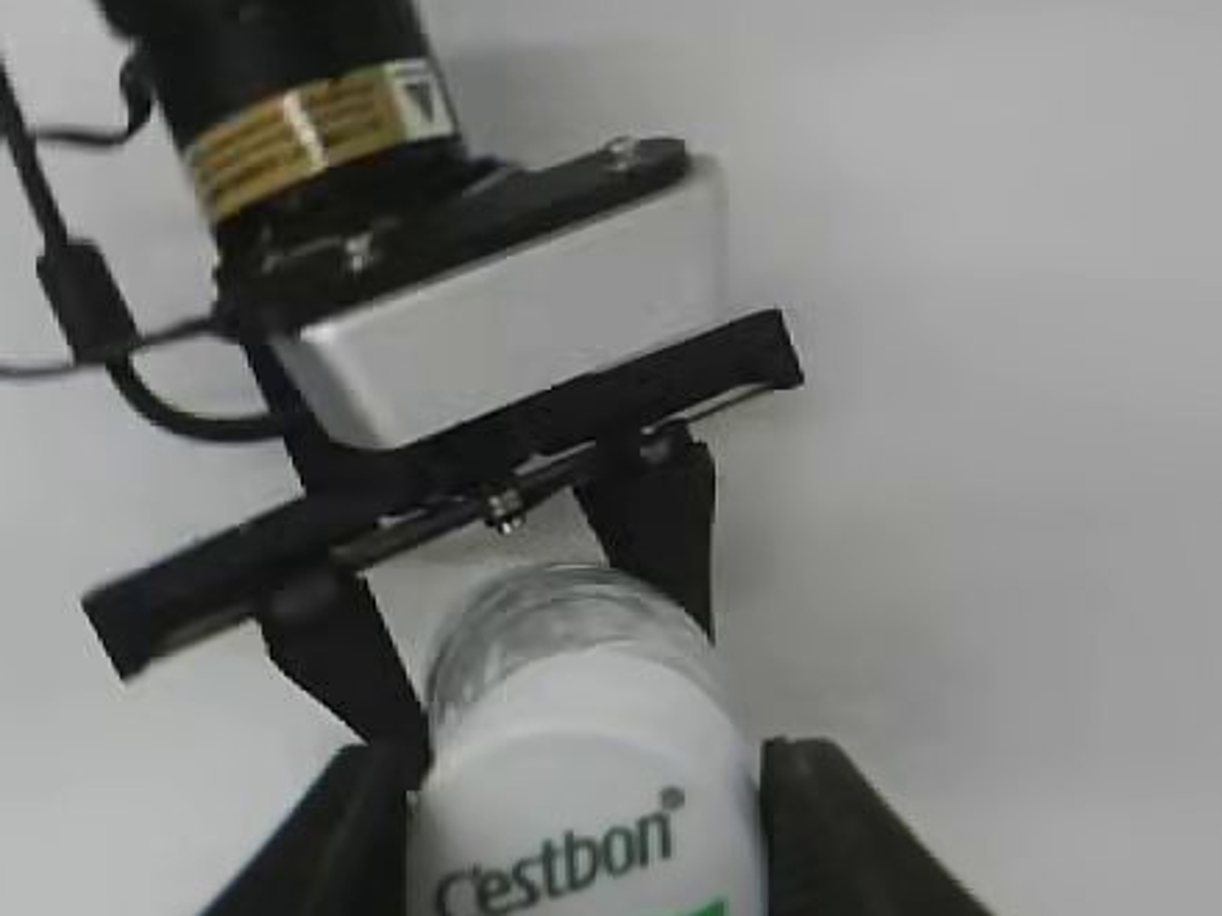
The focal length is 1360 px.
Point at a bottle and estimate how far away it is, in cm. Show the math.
Pixel: (585, 842)
Edge pixels: (418, 814), (755, 814)
Span in the image = 755 − 418 = 337 px
True span ≈ 2.7 cm
Depth = focal length × true span ÷ span in the image = 1360 × 2.7 ÷ 337 = 10.9 cm
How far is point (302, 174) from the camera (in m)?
0.261
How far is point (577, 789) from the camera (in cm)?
10.6
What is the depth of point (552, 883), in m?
0.107
